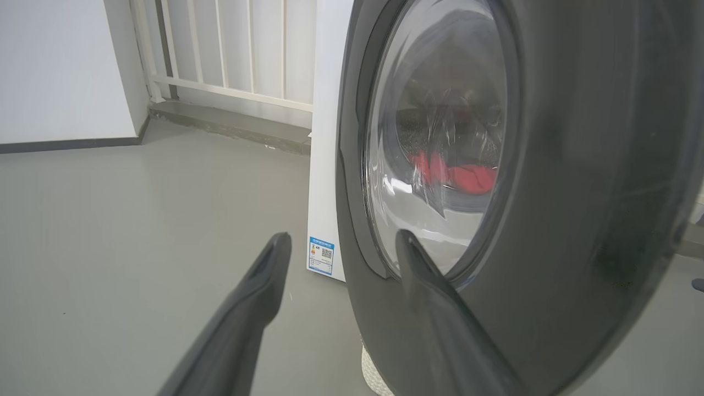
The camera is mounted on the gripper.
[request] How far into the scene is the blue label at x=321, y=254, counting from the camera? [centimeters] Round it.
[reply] 65 centimeters.
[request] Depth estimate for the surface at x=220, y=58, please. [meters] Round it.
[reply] 1.19 meters.
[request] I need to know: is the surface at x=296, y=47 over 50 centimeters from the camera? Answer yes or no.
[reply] Yes.
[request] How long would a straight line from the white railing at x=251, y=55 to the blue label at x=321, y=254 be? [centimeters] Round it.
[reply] 100 centimeters.
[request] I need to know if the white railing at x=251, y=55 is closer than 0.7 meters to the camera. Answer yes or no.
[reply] No.
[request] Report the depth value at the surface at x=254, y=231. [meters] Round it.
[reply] 0.77 meters.
